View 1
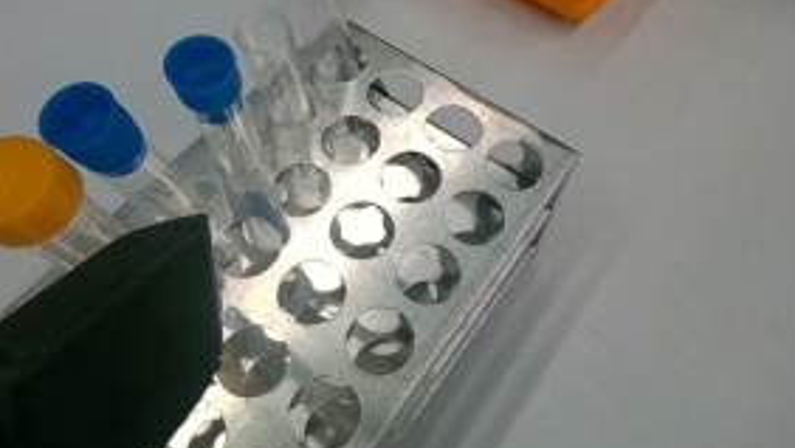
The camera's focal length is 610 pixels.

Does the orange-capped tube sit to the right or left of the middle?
left

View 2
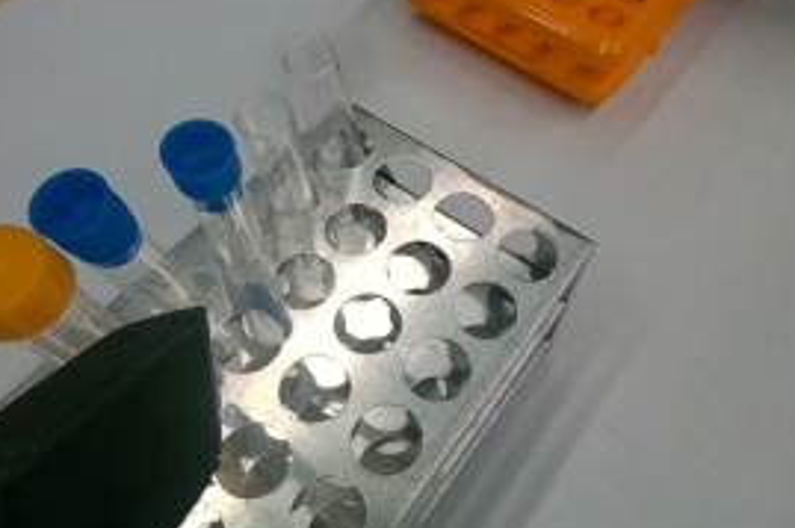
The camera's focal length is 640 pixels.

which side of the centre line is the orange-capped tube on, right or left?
left

